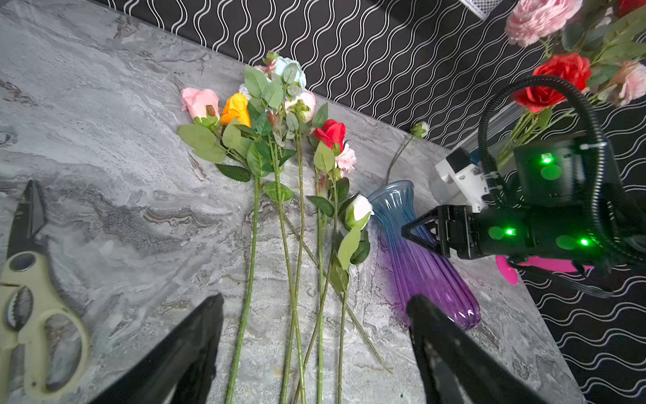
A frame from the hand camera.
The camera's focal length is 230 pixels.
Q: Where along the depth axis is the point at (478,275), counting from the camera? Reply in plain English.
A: Looks like 528 millimeters.
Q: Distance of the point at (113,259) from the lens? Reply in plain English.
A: The point at (113,259) sits about 242 millimeters away.
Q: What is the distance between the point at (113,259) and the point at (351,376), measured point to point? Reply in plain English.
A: Around 311 millimeters.
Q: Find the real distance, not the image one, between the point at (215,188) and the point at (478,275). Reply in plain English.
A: I'd say 593 millimeters.
